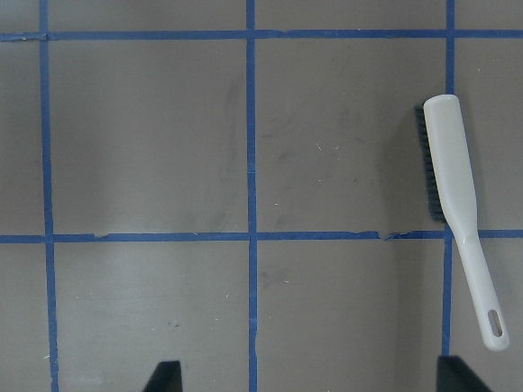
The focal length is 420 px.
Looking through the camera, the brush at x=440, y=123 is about 454 mm away.
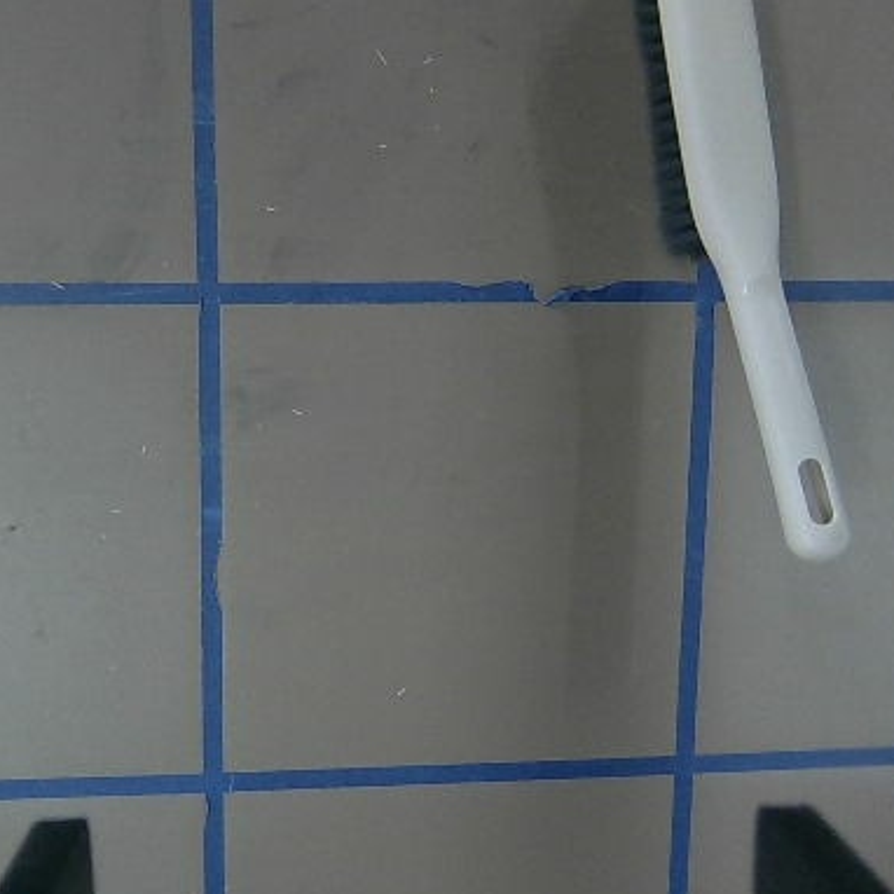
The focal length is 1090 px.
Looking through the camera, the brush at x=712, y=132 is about 459 mm away.
